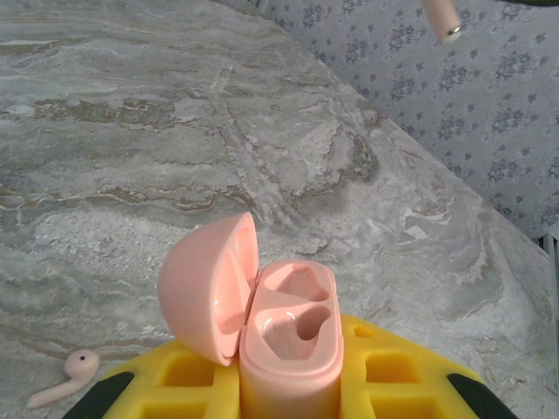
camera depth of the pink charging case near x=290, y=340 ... 7.2 cm
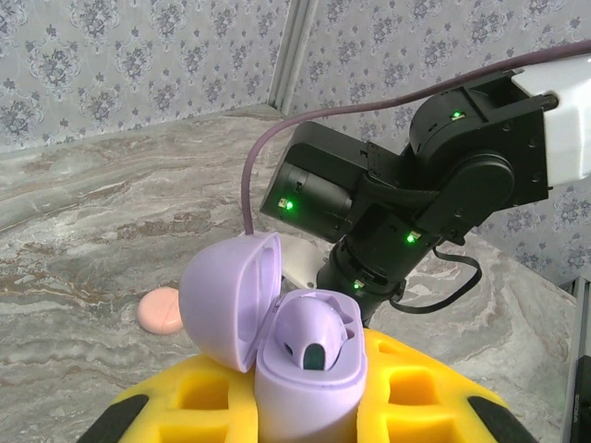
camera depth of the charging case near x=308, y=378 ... 5.8 cm
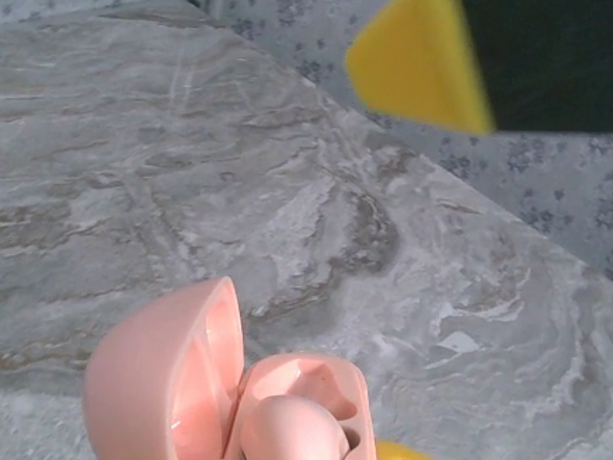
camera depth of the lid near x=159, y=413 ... 5.6 cm
